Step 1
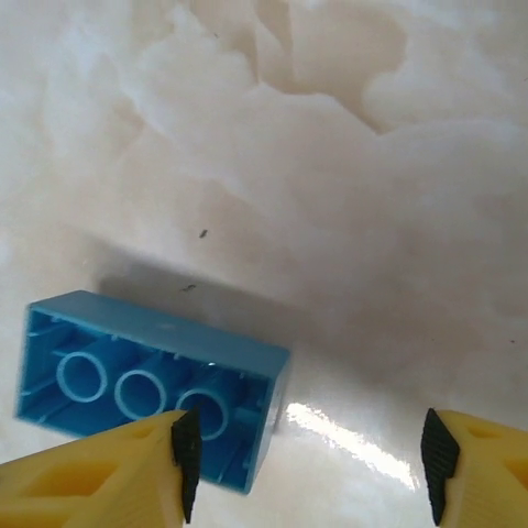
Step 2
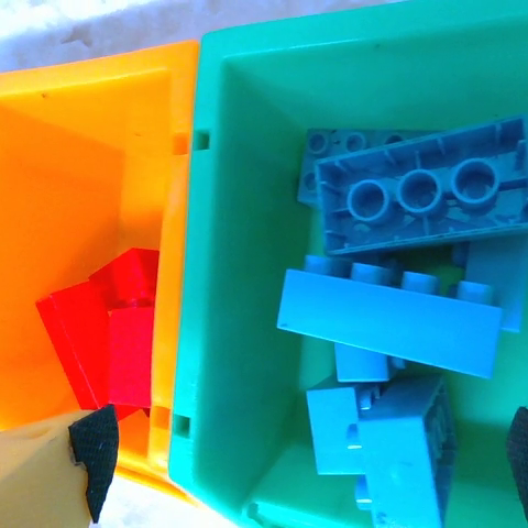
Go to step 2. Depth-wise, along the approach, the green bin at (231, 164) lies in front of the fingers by 2.8 inches.
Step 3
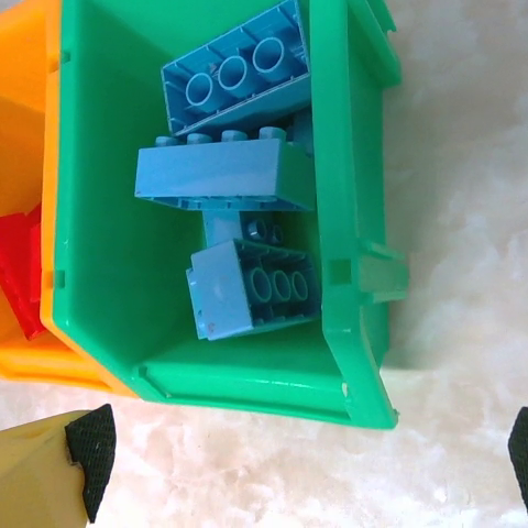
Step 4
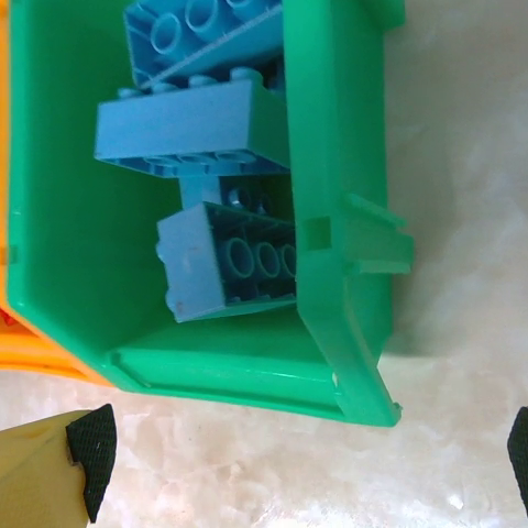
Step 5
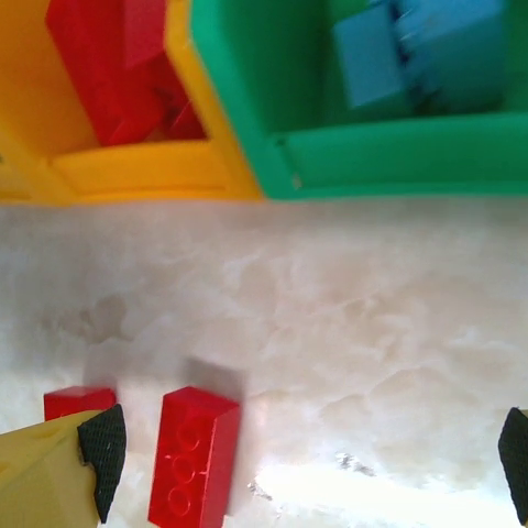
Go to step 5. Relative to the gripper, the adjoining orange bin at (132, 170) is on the left.
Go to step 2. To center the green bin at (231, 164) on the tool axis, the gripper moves 1.0 inches left and 1.7 inches up.
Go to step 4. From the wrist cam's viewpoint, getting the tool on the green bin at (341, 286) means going up.
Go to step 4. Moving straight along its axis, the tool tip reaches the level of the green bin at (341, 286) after 0.4 inches.
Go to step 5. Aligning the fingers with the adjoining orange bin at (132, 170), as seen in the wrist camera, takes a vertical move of 1.1 inches up.
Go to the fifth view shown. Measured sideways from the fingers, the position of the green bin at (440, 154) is 1.6 inches right.
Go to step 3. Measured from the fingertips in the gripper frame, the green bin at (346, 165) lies 0.4 inches right, 1.8 inches up and 1.9 inches forward.
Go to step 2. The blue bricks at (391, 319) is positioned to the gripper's right.
